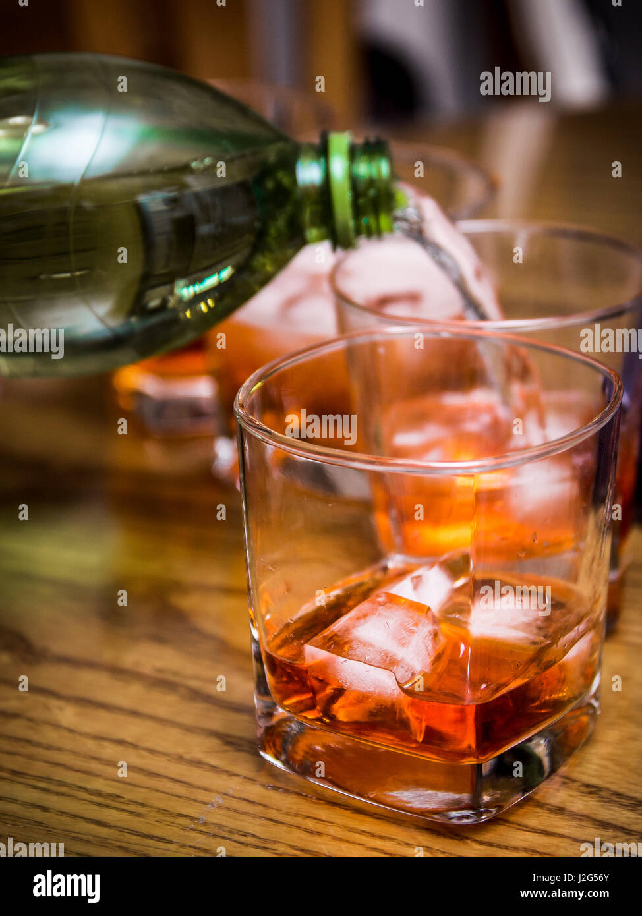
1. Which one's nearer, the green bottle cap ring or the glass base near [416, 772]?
The glass base.
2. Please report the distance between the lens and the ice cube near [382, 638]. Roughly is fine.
I'd say 0.32 m.
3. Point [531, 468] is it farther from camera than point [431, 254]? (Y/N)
N
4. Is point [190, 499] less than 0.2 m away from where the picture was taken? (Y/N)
N
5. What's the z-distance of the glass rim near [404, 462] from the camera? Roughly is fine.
I'd say 0.30 m.
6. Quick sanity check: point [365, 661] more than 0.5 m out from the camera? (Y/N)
N
